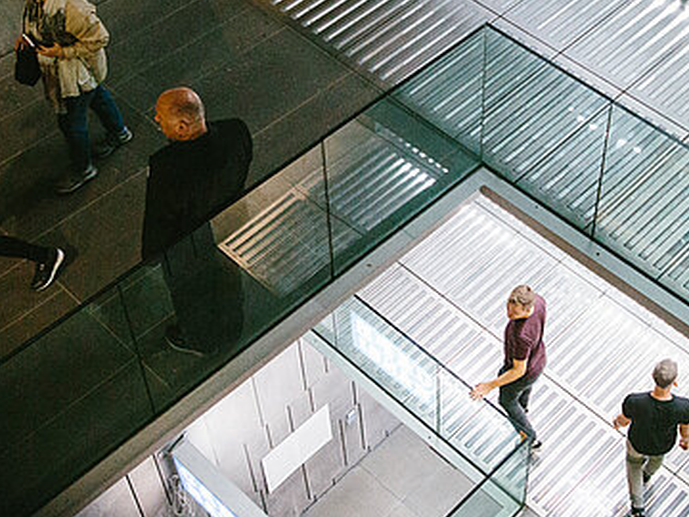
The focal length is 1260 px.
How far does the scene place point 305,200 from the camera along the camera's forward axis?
6593mm

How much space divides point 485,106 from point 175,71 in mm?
1903

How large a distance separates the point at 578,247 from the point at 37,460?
123 inches

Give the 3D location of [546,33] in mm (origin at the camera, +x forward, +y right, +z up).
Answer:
(7720, 1256, 1398)

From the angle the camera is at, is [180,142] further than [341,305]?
No

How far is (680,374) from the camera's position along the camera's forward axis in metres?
7.60

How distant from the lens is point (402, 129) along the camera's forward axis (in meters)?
6.91

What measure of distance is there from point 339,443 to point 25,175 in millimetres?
3867

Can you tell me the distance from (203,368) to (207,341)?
18 cm

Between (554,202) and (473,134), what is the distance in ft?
1.99

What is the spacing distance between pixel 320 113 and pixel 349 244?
82 centimetres

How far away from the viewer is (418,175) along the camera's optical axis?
7189 millimetres

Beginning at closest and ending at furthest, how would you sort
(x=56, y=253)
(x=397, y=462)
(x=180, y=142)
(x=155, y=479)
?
(x=180, y=142)
(x=56, y=253)
(x=155, y=479)
(x=397, y=462)

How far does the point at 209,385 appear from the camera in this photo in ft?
22.6

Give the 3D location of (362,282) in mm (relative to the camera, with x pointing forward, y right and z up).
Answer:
(7335, 112, -136)

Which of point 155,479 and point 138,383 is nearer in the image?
point 138,383

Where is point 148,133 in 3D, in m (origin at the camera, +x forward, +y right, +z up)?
(7.30, -1.11, 0.72)

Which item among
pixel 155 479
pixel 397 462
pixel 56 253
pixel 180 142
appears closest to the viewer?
pixel 180 142

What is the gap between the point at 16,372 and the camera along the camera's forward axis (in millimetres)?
5824

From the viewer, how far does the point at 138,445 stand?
6648 millimetres

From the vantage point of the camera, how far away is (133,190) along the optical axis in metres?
7.03

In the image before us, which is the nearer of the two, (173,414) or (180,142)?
(180,142)

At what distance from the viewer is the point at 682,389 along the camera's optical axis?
748 centimetres
